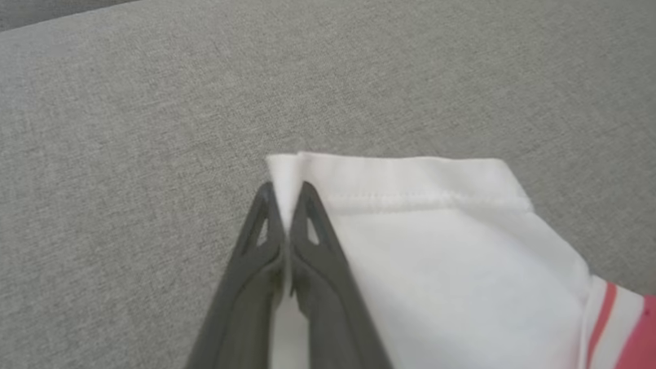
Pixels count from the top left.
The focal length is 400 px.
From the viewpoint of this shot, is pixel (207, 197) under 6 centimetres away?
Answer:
Nope
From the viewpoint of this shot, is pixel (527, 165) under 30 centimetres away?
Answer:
Yep
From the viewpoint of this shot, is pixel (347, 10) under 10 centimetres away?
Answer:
Nope
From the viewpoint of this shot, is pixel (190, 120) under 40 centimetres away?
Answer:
Yep
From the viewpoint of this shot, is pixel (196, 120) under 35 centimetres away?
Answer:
Yep
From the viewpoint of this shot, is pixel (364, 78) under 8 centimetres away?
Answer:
Nope
